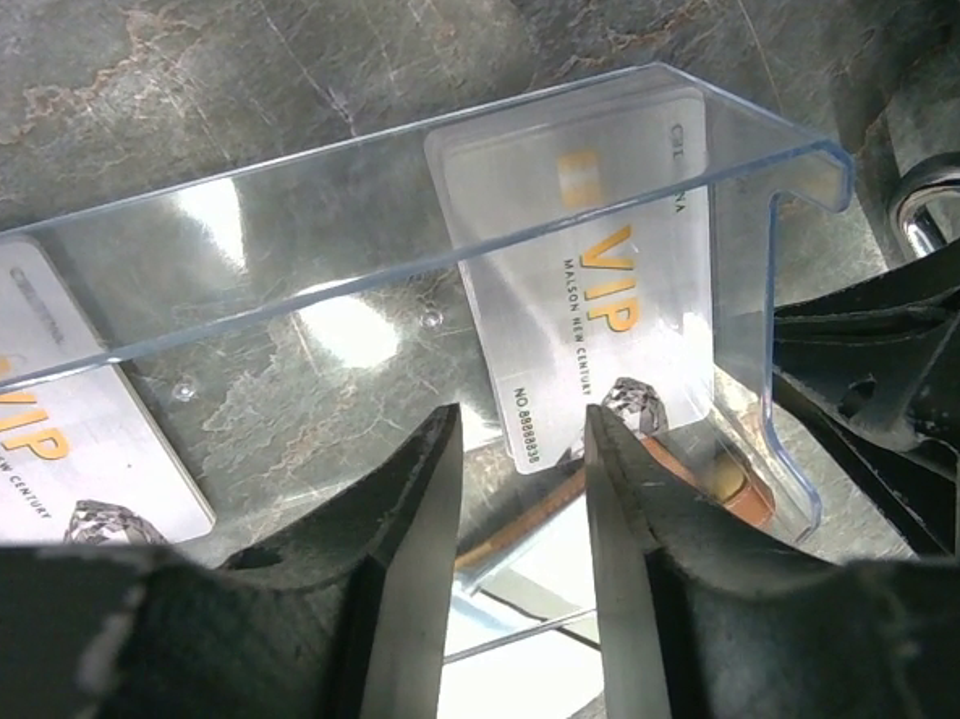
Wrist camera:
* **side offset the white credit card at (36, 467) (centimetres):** 12 to the left
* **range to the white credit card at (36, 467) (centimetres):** 17
